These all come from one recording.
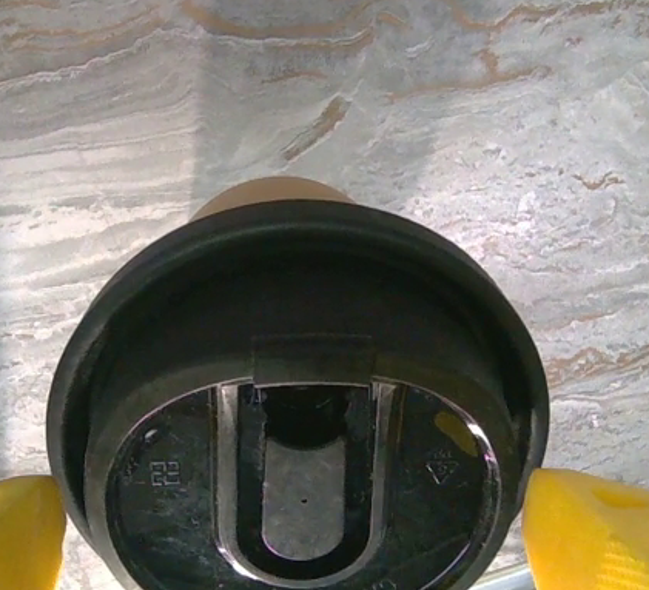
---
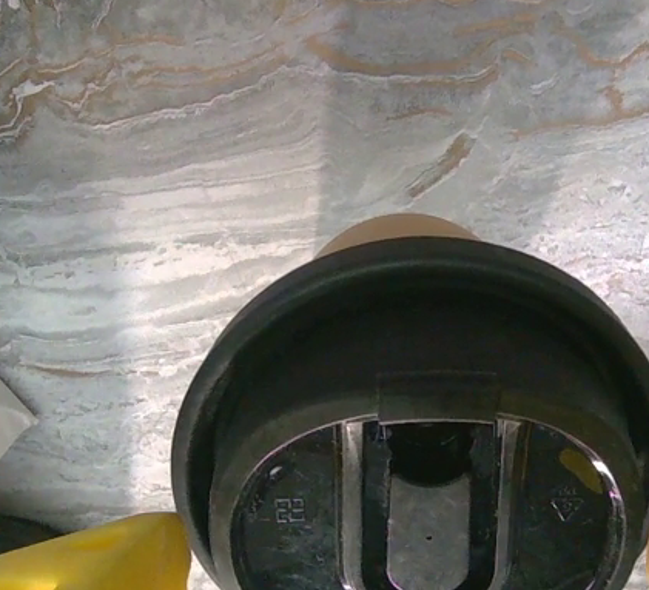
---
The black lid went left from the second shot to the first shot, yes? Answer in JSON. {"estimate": "yes"}
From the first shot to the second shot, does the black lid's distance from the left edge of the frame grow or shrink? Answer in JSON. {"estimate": "grow"}
